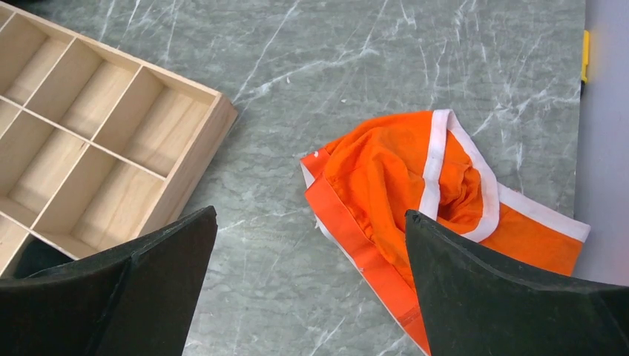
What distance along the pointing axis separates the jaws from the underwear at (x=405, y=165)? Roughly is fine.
Around 0.13 meters to go.
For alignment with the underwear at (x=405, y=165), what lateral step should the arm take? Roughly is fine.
0.09 meters right or so.
